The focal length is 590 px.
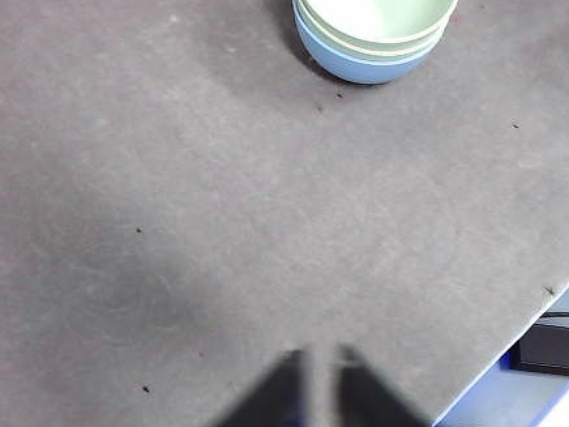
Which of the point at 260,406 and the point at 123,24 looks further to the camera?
the point at 123,24

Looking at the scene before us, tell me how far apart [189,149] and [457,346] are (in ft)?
0.882

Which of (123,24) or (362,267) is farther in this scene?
(123,24)

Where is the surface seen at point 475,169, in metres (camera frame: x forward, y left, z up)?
(0.521, -0.170, 0.040)

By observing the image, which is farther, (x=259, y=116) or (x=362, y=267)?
(x=259, y=116)

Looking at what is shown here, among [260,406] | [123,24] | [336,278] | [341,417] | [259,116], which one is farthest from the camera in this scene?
[123,24]

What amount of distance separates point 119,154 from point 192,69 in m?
0.109

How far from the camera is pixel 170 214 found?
0.475 meters

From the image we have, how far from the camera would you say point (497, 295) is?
464 mm

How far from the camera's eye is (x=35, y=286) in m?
0.440

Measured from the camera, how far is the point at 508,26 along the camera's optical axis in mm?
611

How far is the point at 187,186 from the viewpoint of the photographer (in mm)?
488

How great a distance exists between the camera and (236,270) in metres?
0.457

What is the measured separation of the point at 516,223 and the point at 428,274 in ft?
0.316

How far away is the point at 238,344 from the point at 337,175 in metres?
0.168

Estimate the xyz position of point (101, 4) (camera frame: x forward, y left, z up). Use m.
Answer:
(0.574, 0.168, 0.192)

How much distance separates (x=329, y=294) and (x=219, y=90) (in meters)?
0.212

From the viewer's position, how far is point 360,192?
499 millimetres

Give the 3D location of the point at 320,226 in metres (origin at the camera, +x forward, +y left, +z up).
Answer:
(0.481, -0.029, -0.011)

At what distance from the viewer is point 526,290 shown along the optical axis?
18.42 inches

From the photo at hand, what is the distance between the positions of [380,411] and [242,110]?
454 millimetres

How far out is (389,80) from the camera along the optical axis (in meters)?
0.545

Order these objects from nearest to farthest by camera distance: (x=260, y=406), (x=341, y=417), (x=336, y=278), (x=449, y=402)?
(x=260, y=406) → (x=341, y=417) → (x=449, y=402) → (x=336, y=278)
